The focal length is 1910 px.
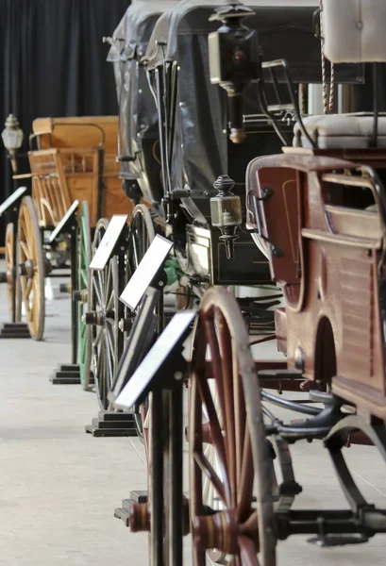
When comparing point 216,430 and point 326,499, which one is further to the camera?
point 326,499

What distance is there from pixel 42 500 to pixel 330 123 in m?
2.28

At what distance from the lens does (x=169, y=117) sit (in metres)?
9.52

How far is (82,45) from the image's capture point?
79.9ft

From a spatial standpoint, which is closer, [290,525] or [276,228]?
[290,525]

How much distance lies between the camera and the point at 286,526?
3.79 meters

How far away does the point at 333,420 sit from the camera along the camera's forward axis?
4579mm

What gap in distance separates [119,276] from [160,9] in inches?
172

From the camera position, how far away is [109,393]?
4358 millimetres

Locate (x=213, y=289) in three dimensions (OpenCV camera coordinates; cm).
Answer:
(4, 1, 411)

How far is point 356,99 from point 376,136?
4.94 meters

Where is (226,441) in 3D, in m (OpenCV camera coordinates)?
(0.07, 0.34, 4.11)

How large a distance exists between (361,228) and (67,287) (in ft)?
25.7

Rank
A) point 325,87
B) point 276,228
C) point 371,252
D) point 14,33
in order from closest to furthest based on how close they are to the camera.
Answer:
1. point 371,252
2. point 276,228
3. point 325,87
4. point 14,33

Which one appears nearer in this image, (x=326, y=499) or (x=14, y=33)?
(x=326, y=499)

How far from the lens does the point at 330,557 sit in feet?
18.7

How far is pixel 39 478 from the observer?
7.18 metres

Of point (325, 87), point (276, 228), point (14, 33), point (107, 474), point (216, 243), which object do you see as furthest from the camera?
point (14, 33)

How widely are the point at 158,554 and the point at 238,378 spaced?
0.62 metres

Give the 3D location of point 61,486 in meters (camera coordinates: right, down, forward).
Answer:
(-0.48, 0.75, 7.01)

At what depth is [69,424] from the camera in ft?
28.8

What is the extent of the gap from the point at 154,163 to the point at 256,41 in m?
7.04

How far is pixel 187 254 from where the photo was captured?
9633 mm
